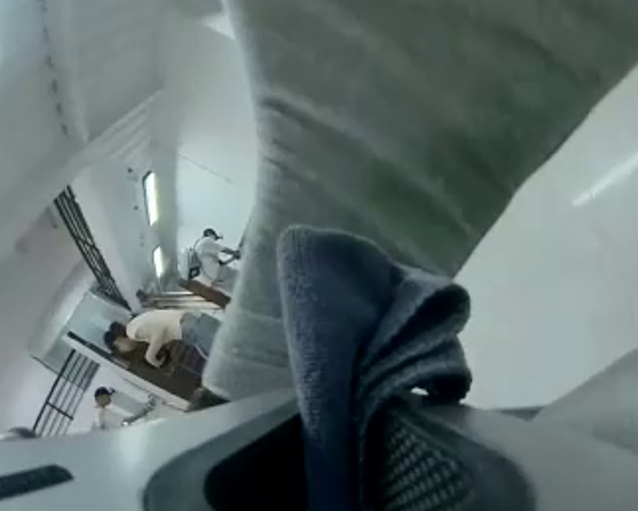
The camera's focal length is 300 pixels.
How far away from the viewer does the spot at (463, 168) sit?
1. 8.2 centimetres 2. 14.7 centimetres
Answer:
2
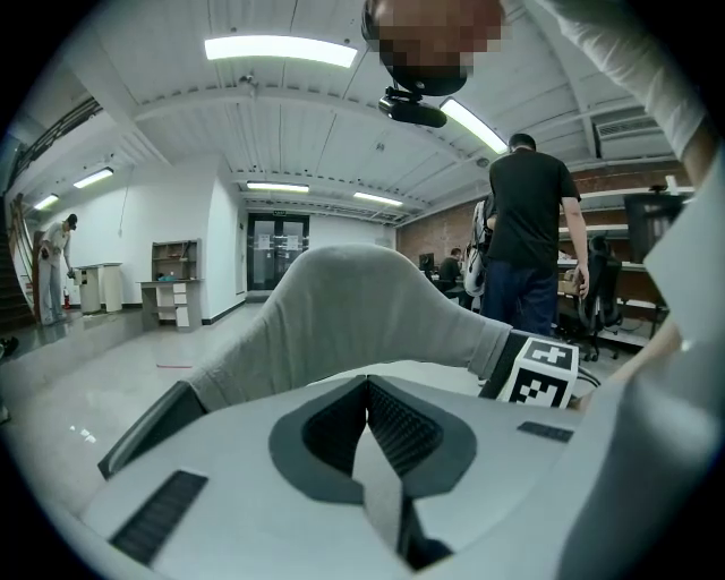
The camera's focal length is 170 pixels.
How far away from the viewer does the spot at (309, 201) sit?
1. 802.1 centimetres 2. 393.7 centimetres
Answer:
2
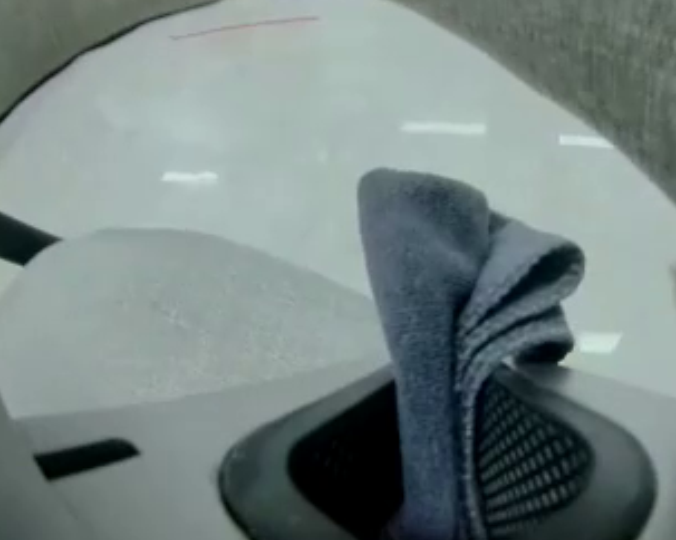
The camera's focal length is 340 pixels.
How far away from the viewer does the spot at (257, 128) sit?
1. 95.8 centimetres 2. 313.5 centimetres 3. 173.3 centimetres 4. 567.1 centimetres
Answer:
1
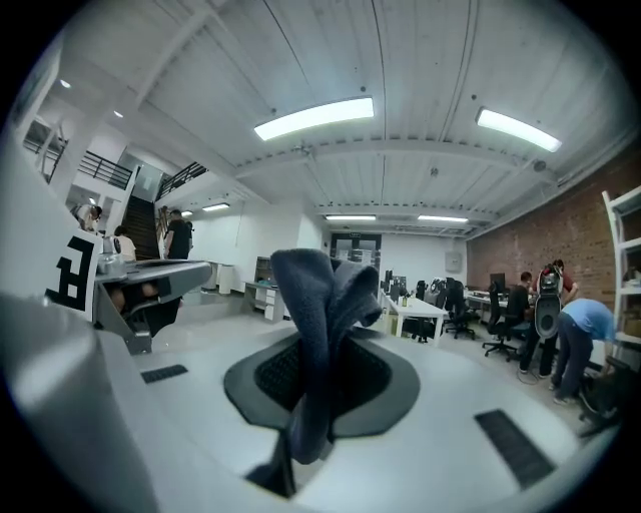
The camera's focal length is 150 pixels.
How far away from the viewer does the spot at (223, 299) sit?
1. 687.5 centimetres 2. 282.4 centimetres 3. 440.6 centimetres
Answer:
2
